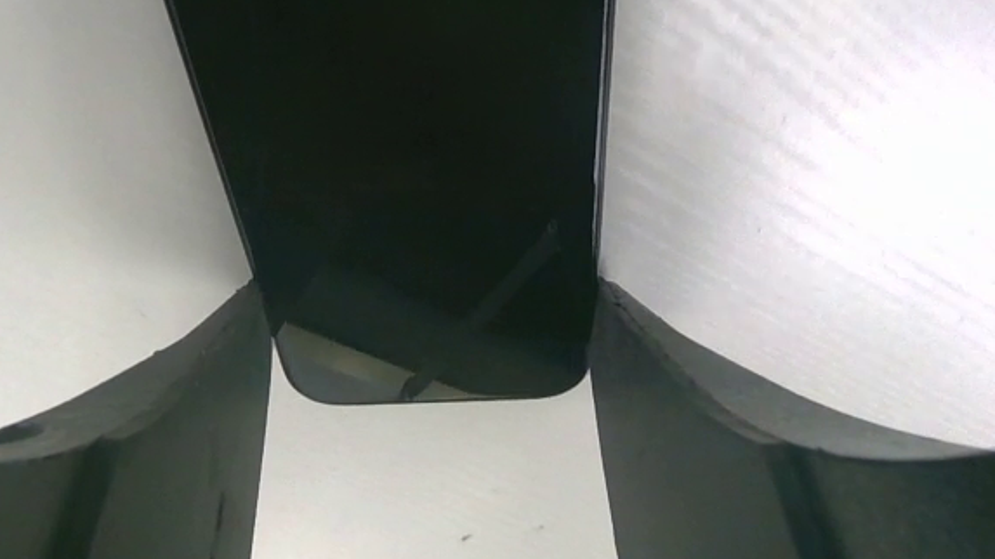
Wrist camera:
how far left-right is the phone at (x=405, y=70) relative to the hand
left 0.5 cm
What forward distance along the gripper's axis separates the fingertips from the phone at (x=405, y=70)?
1.0 cm
